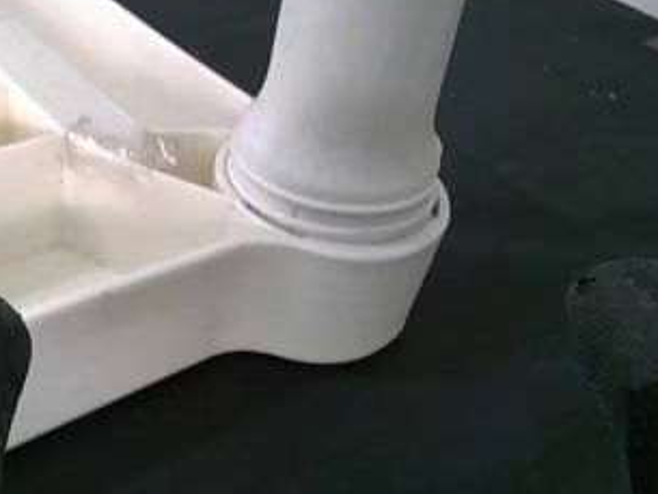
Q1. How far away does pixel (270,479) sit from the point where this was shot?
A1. 6.9 inches

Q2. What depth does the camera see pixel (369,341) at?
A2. 7.9 inches

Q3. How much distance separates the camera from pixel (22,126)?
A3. 8.2 inches

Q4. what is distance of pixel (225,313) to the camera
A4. 7.3 inches

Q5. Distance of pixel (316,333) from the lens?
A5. 7.7 inches

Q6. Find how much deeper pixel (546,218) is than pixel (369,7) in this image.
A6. 4.4 inches

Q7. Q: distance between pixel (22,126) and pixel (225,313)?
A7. 2.8 inches

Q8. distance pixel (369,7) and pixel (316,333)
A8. 2.9 inches

